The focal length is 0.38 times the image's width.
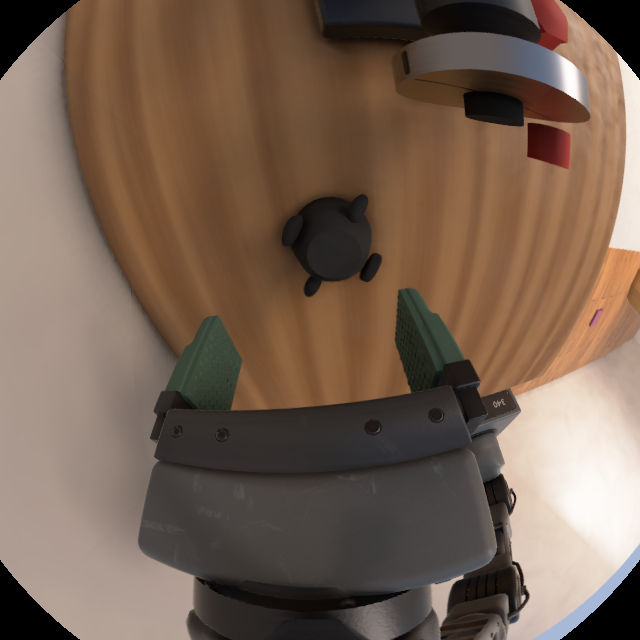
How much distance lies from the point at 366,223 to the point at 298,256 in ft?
0.158

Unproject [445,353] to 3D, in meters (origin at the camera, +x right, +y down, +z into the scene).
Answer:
(0.046, 0.012, 0.079)

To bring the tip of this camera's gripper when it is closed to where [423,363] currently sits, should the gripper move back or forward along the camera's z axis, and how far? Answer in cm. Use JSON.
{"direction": "back", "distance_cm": 4.2}

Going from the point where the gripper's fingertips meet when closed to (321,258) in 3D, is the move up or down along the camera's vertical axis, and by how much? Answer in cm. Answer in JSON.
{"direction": "up", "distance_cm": 4.1}

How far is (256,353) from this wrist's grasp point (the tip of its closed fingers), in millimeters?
130

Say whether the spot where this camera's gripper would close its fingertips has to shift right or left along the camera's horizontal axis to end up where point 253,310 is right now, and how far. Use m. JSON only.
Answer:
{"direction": "left", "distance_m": 0.053}

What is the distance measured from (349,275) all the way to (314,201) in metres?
0.054

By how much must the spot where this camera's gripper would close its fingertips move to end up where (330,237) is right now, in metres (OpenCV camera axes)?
(0.011, -0.051, -0.002)

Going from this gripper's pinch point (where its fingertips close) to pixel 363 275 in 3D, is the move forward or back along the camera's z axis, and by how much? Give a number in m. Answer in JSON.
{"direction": "forward", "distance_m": 0.020}

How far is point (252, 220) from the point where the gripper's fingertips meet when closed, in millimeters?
89

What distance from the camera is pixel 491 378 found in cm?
29.9

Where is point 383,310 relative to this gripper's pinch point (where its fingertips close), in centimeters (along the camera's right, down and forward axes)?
(6.2, -1.3, 7.9)

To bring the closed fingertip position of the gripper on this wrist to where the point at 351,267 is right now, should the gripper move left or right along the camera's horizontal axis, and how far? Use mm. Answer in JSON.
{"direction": "right", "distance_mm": 24}

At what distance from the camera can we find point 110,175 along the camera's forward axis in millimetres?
114

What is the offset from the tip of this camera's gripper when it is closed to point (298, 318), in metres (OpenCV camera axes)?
(-0.014, -0.006, 0.082)

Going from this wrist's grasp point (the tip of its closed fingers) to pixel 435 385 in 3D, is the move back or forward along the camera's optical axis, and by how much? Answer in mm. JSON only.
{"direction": "back", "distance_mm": 50}

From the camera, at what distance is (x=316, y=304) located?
204mm

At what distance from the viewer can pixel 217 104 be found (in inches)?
3.90

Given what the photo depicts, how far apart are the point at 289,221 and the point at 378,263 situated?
0.060 metres

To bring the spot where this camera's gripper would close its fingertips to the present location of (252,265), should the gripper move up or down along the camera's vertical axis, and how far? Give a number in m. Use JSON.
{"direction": "up", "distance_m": 0.047}
